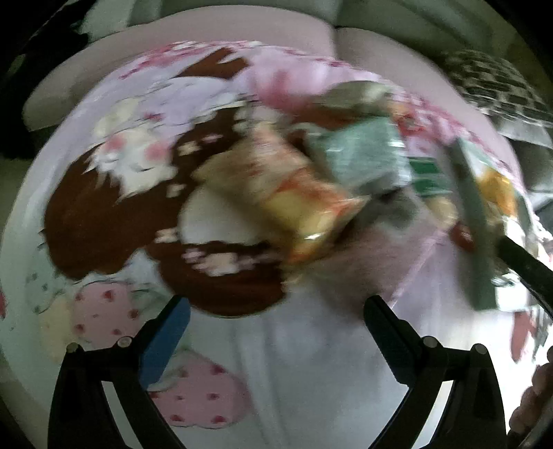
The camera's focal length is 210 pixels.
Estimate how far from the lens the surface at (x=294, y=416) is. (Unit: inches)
about 4.1 inches
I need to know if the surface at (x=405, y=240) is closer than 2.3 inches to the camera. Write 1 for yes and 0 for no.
0
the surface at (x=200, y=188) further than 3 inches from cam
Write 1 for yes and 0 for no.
1
